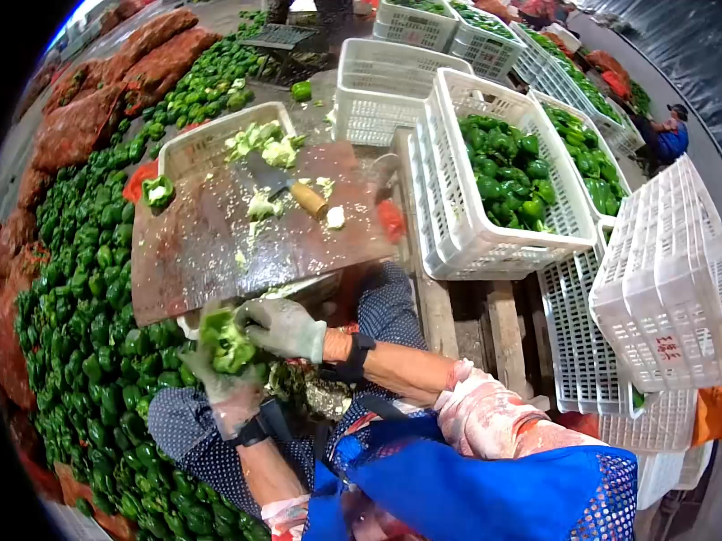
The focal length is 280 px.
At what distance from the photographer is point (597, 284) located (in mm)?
412

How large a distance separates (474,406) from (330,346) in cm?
18.2

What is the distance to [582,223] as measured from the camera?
1.627 ft

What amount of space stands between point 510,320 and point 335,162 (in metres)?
0.59

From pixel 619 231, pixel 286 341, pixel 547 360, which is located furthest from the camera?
pixel 547 360

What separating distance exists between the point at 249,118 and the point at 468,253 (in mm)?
642

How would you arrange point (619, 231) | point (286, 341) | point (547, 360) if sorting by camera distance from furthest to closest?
point (547, 360) → point (619, 231) → point (286, 341)

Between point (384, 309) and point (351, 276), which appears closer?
point (384, 309)

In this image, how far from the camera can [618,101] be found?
1645mm

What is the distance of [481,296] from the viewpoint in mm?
797

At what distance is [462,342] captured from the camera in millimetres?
815

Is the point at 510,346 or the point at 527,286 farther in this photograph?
the point at 527,286

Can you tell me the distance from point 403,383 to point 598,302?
0.42 meters

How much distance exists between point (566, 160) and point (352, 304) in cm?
70.1

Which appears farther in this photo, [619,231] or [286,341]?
[619,231]

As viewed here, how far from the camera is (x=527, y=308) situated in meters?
0.84

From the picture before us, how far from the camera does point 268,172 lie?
521 mm

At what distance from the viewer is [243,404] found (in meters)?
0.33

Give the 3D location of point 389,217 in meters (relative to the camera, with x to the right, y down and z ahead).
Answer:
(0.081, -0.155, 0.795)

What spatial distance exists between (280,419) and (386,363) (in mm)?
178

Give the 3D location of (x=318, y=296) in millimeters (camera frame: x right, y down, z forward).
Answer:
(-97, 58, 630)

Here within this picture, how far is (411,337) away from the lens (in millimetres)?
529

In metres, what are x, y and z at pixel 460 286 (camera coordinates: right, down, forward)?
(0.304, 0.049, 0.816)
